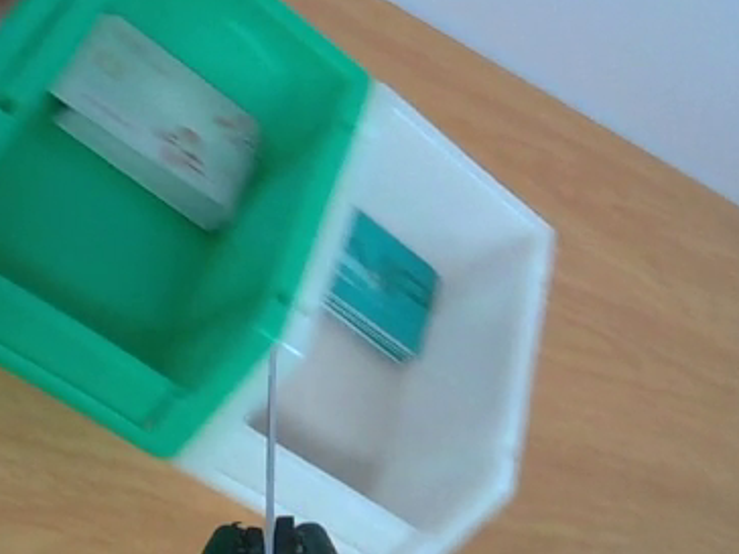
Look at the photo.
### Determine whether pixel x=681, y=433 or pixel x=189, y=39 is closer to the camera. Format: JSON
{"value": "pixel x=189, y=39"}

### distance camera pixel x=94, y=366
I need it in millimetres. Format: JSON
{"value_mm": 267}

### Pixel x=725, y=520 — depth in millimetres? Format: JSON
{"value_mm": 566}

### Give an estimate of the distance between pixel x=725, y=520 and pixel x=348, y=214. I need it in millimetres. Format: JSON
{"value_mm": 397}

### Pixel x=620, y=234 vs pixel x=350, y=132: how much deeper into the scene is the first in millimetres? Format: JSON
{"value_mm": 264}

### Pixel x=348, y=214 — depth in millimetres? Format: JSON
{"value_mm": 319}

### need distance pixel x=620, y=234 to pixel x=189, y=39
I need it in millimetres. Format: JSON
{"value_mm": 367}

